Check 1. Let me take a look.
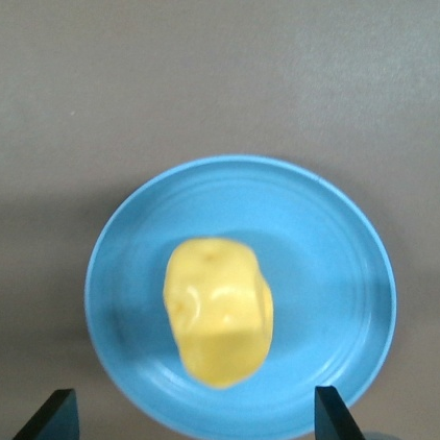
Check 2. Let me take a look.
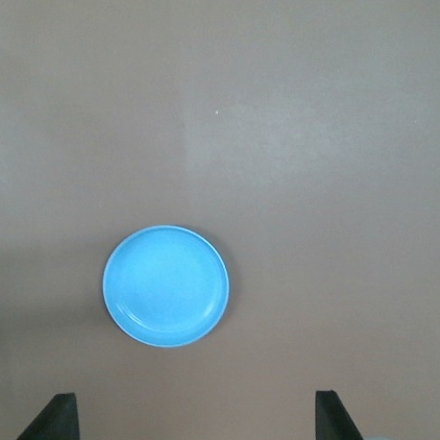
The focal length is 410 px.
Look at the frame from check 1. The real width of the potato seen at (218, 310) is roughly 6.7 centimetres.
